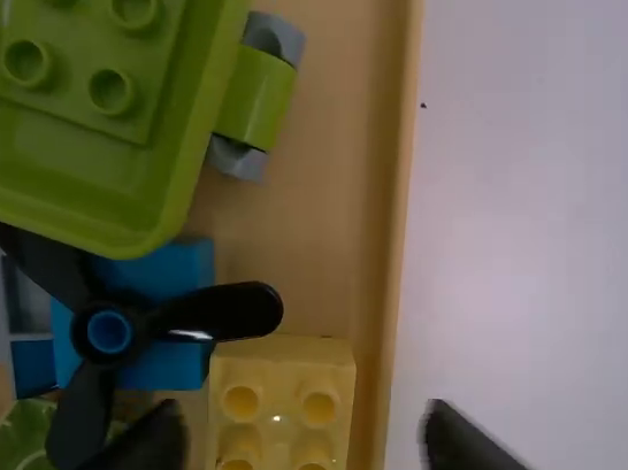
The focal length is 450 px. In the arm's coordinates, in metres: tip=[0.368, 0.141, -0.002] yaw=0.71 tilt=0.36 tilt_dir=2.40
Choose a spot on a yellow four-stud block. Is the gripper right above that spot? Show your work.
Yellow four-stud block: pixel (281, 429)
Spot straight below the gripper: (302, 420)
Error right in the image ≈ -0.005 m
Error up in the image ≈ -0.002 m
Image right, in the arm's axes = (cos(yaw), sin(yaw)) = (cos(0.71), sin(0.71)) = (0.758, 0.652)
Image up, in the arm's axes = (-sin(yaw), cos(yaw)) = (-0.652, 0.758)
Move = error right × image right + error up × image up = -0.005 × (0.758, 0.652) + (-0.002) × (-0.652, 0.758) = (-0.002, -0.005) m
New position = tip + move = (0.368, 0.141) + (-0.002, -0.005) = (0.366, 0.136) m
Length of the move = √((-0.002)² + (-0.005)²) = 0.005 m
Lined up (within 0.02 m)? 0.005 < 0.02, so yes
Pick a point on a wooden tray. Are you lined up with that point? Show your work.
Wooden tray: pixel (405, 154)
Spot straight below the gripper: (302, 420)
Error right in the image ≈ 0.024 m
Error up in the image ≈ 0.059 m
Image right, in the arm's axes = (cos(yaw), sin(yaw)) = (cos(0.71), sin(0.71)) = (0.758, 0.652)
Image up, in the arm's axes = (-sin(yaw), cos(yaw)) = (-0.652, 0.758)
Move = error right × image right + error up × image up = 0.024 × (0.758, 0.652) + 0.059 × (-0.652, 0.758) = (-0.020, 0.060) m
New position = tip + move = (0.368, 0.141) + (-0.020, 0.060) = (0.348, 0.201) m
Length of the move = √((-0.020)² + 0.060²) = 0.063 m
Lined up (within 0.02 m)? 0.063 ≥ 0.02, so no
